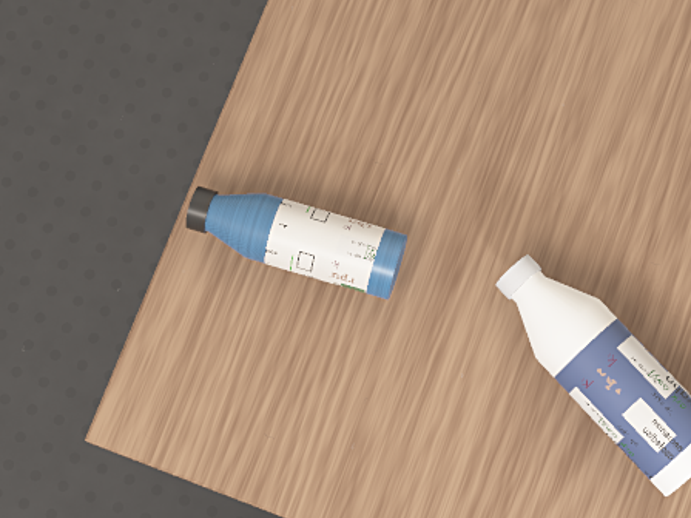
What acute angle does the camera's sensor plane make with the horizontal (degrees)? About 12 deg
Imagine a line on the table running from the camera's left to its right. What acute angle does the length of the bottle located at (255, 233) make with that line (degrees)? About 17 deg
